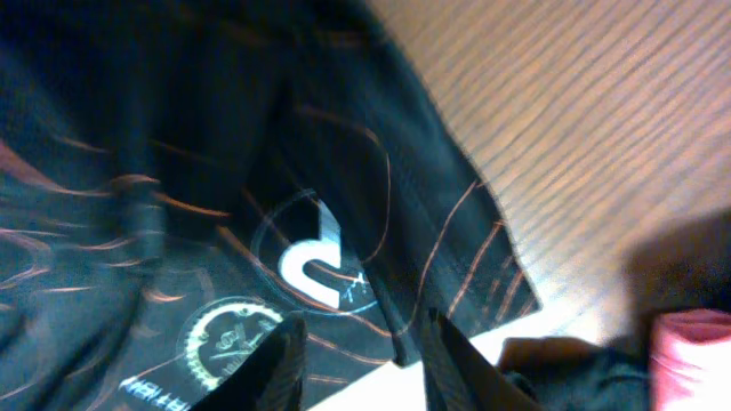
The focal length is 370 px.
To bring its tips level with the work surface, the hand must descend 3 centimetres.
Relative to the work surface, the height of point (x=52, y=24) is 0 centimetres.
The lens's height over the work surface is 11 centimetres.
